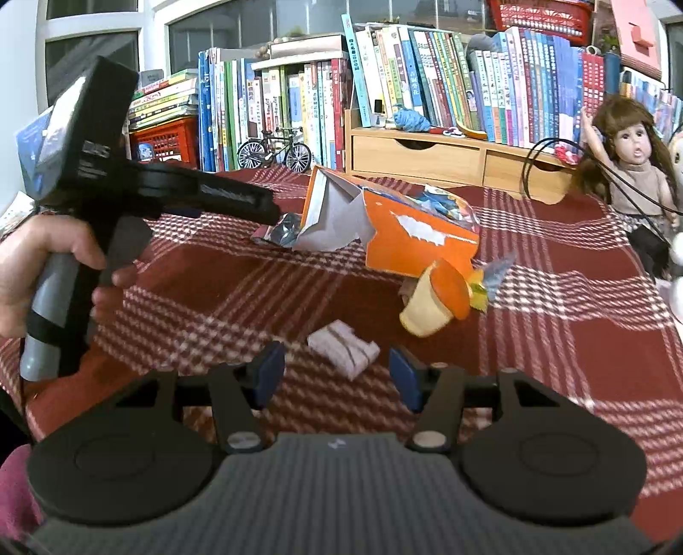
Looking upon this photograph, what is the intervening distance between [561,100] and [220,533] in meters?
0.660

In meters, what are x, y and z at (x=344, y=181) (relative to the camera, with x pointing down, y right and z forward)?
(-0.071, 0.005, 0.245)

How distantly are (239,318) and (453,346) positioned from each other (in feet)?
0.515

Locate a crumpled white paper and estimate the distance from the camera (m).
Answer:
(344, 348), 0.192 m

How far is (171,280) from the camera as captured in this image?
0.277m

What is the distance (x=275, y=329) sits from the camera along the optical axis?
0.732ft

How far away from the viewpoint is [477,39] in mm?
413

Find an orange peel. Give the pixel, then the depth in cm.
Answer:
(436, 303), 21.7 cm

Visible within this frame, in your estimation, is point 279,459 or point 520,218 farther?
point 520,218

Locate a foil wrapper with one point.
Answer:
[278, 229]

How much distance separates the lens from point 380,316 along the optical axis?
0.764ft

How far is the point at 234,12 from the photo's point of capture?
2.359 feet

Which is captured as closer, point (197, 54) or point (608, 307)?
point (608, 307)

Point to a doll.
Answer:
(636, 171)

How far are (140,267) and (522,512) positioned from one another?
1.190ft

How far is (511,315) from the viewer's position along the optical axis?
0.226 metres

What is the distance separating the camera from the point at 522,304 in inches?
9.28

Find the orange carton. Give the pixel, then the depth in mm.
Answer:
(410,239), 221 mm

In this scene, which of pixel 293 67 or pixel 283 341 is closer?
pixel 283 341

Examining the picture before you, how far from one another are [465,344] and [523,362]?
0.044m

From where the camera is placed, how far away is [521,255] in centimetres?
30.3

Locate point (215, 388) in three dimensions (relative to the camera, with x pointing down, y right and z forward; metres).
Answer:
(0.030, -0.031, 0.074)
